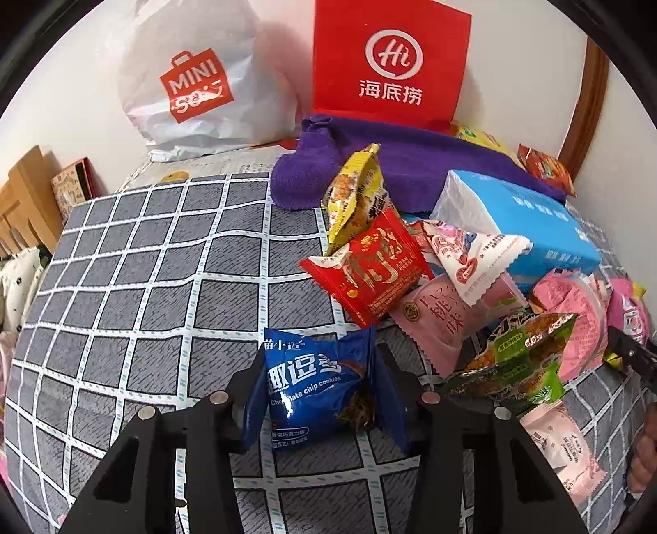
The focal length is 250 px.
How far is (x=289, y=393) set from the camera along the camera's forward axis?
0.09 m

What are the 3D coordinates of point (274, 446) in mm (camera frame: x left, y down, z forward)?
(21, 68, 89)

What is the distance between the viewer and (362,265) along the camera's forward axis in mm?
131

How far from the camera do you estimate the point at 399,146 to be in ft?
1.04

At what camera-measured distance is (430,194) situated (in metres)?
0.19

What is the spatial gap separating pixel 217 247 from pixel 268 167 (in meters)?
0.14

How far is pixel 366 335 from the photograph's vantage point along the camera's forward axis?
0.11 m

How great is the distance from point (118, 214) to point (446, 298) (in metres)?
0.29

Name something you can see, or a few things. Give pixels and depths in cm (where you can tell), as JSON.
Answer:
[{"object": "white plastic bag", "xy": [193, 82]}, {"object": "yellow packet", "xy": [355, 189], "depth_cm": 13.2}, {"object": "blue chocolate chip cookie packet", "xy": [312, 386], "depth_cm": 9.3}, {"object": "red packet", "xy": [370, 267], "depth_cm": 13.1}, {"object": "green packet", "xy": [513, 362], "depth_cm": 8.2}]

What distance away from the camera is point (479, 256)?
0.10 m

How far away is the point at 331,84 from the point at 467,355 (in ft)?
1.19

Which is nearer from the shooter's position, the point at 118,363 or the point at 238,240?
the point at 118,363

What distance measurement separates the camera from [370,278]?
13.0cm

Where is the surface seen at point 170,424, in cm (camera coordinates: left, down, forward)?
(5.1, 4.7, 6.4)

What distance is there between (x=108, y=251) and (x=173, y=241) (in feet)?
0.24

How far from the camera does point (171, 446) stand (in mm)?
61

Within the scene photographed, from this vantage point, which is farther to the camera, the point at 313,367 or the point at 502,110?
the point at 502,110
